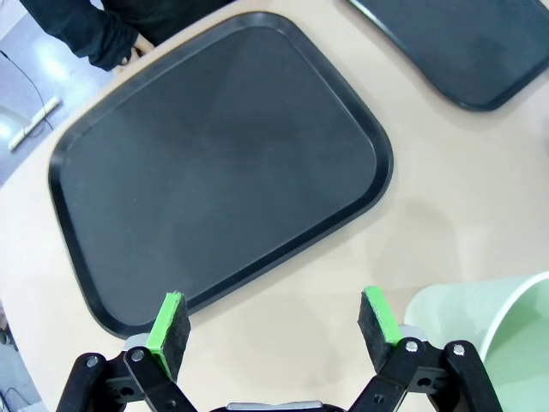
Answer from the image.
* **the spot at (67, 130) or the spot at (514, 258) in front:** spot at (514, 258)
* **the spot at (92, 349) or the spot at (58, 57) in front:** spot at (92, 349)
* **the spot at (256, 367) or the spot at (112, 63) in front:** spot at (256, 367)
